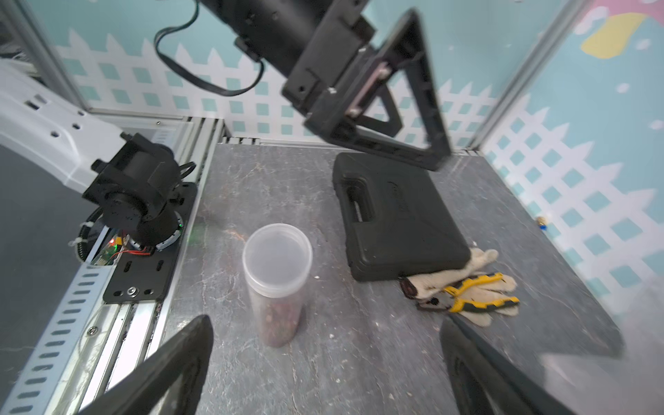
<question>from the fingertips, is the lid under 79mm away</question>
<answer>No.</answer>
